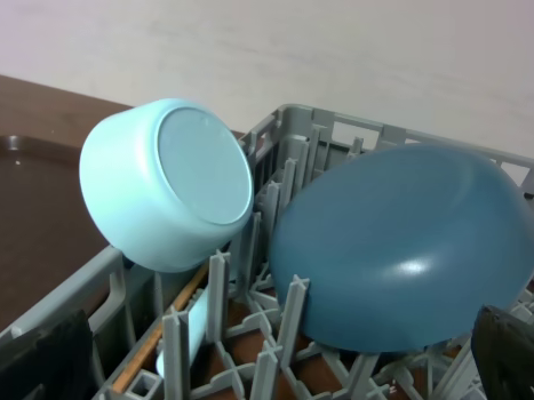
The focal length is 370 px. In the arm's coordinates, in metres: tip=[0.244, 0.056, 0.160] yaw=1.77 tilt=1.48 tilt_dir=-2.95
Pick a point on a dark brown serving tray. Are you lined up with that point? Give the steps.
Dark brown serving tray: pixel (10, 236)
Spot straight below the gripper: below the picture
Gap right in the picture ≈ -0.245 m
Gap up in the picture ≈ 0.220 m
Picture right, in the arm's axes = (cos(yaw), sin(yaw)) = (cos(1.77), sin(1.77)) = (-0.198, 0.980)
Picture up, in the arm's axes = (-sin(yaw), cos(yaw)) = (-0.980, -0.198)
Move = gap right * picture right + gap up * picture up = -0.245 * (-0.198, 0.980) + 0.220 * (-0.980, -0.198) = (-0.167, -0.284) m
New position = tip + move = (0.244, 0.056) + (-0.167, -0.284) = (0.077, -0.228) m
Distance to move = sqrt((-0.167)^2 + (-0.284)^2) = 0.329 m
Lined up (within 0.02 m)? 0.329 >= 0.02, so no
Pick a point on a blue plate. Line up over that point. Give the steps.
Blue plate: pixel (407, 232)
Spot straight below the gripper: below the picture
Gap right in the picture ≈ 0.078 m
Gap up in the picture ≈ 0.121 m
Picture right, in the arm's axes = (cos(yaw), sin(yaw)) = (cos(1.77), sin(1.77)) = (-0.198, 0.980)
Picture up, in the arm's axes = (-sin(yaw), cos(yaw)) = (-0.980, -0.198)
Move = gap right * picture right + gap up * picture up = 0.078 * (-0.198, 0.980) + 0.121 * (-0.980, -0.198) = (-0.134, 0.052) m
New position = tip + move = (0.244, 0.056) + (-0.134, 0.052) = (0.110, 0.108) m
Distance to move = sqrt((-0.134)^2 + 0.052^2) = 0.144 m
Lined up before the move (within 0.02 m)? 0.144 >= 0.02, so no
